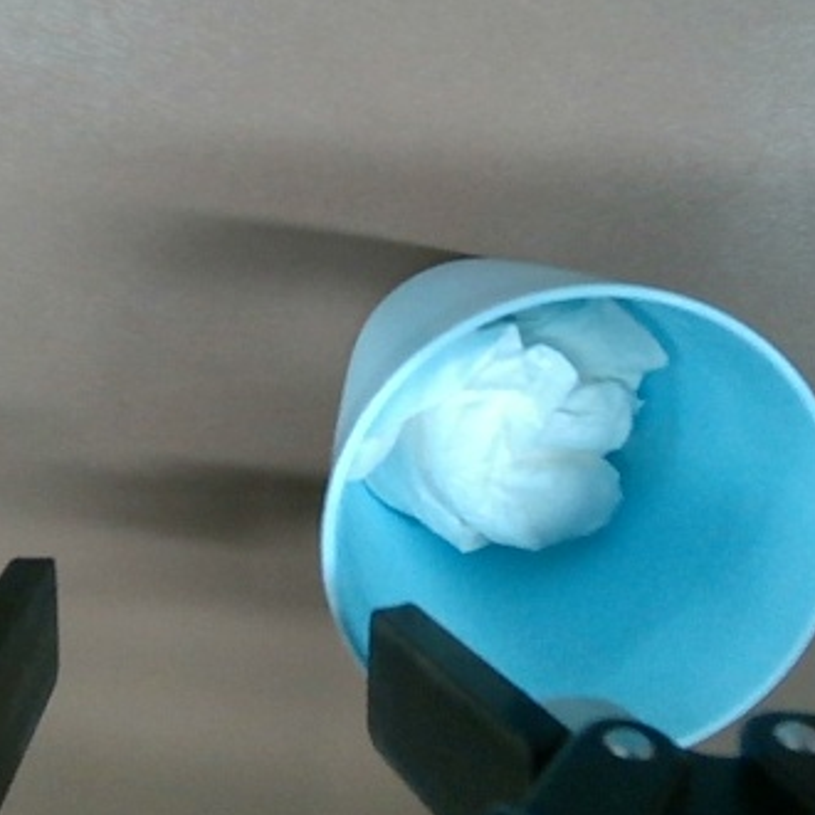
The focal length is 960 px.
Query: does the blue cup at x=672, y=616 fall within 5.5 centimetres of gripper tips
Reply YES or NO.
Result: NO
